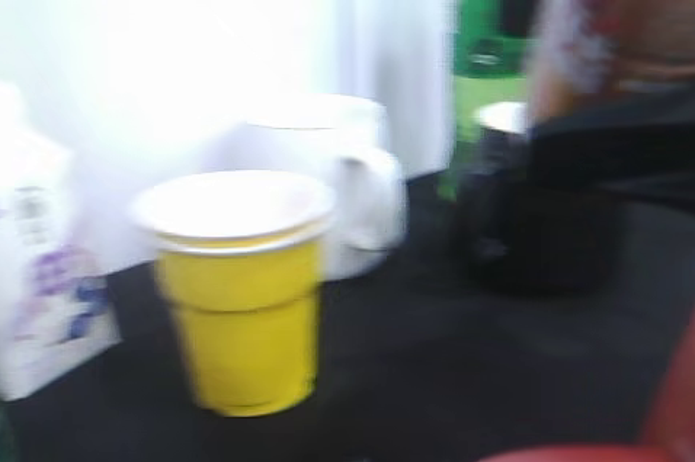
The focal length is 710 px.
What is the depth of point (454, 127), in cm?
50.0
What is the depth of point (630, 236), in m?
0.455
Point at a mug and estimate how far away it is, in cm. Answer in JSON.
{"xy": [323, 137], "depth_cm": 37.2}
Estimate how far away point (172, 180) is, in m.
0.432
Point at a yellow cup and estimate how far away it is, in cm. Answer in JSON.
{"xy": [236, 233], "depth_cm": 24.8}
